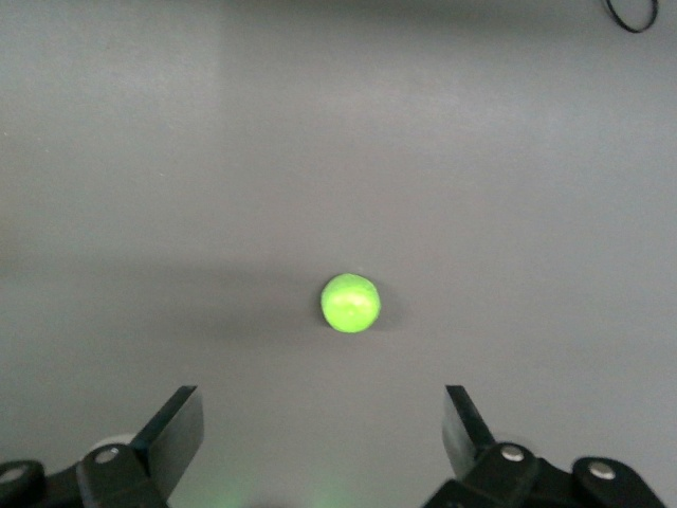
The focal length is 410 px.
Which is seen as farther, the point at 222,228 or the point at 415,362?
the point at 415,362

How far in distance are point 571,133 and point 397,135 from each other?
0.732 ft

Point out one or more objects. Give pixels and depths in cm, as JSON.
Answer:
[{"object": "apple", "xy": [350, 304], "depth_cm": 50.4}]

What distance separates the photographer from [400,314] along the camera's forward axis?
578 millimetres

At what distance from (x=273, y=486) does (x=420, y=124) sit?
1.931ft

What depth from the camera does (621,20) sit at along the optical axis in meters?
0.487

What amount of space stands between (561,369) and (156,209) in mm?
617

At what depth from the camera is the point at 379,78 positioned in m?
0.507

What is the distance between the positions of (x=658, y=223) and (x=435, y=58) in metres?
0.371

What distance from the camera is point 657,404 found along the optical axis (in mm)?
605

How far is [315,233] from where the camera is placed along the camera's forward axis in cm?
55.2

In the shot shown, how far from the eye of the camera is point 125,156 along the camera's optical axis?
53.3 cm

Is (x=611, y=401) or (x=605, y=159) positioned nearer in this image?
(x=605, y=159)

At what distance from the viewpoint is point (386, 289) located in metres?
0.570

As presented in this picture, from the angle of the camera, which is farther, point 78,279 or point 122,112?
point 78,279

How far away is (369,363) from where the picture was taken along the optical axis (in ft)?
1.955

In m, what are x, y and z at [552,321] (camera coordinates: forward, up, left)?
(0.577, -0.093, -0.300)

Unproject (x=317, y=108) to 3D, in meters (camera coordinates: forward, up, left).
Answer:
(0.516, 0.186, 0.030)
